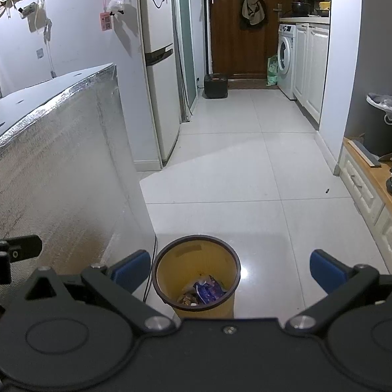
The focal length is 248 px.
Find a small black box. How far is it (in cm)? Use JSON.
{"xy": [215, 85], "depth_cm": 245.8}
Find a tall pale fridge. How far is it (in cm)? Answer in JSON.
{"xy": [157, 60], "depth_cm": 117.0}
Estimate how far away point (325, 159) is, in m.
1.536
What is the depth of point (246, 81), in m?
2.999
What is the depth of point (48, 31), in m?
0.857
